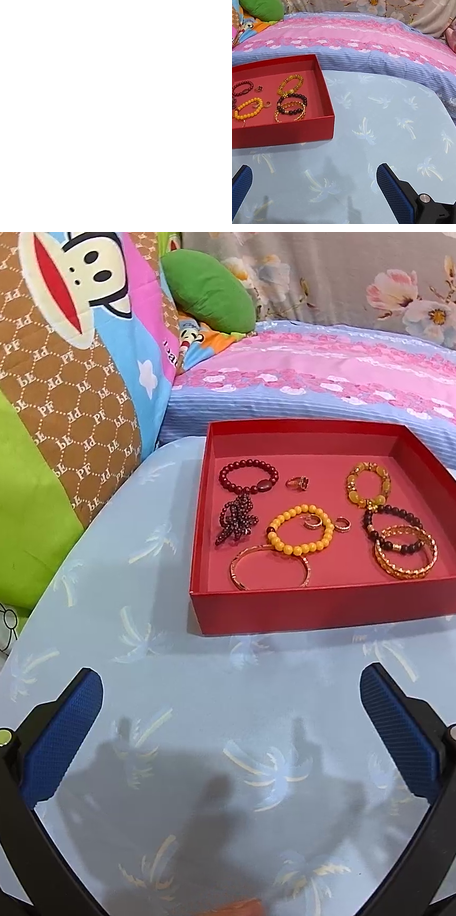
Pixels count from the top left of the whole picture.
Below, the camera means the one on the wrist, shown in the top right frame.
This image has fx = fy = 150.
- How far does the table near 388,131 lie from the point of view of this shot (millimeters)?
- 266 millimeters
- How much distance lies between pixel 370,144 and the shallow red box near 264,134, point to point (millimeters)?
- 164 millimeters
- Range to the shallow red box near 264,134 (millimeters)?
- 195 millimeters
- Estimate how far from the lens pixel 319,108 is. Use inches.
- 11.4 inches
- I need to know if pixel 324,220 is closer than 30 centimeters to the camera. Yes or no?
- yes
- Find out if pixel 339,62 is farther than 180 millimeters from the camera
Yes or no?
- yes
